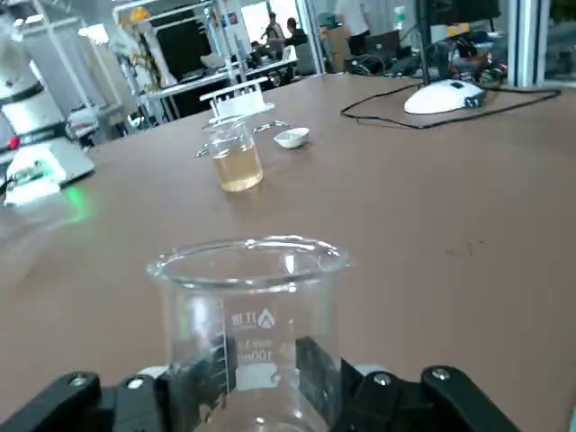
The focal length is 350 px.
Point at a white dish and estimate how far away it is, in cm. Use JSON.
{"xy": [292, 137], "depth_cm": 67.1}
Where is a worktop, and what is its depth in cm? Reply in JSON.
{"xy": [433, 225], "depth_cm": 32.2}
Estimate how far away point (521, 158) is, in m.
0.392
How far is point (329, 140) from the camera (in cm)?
64.7
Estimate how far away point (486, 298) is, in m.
0.230
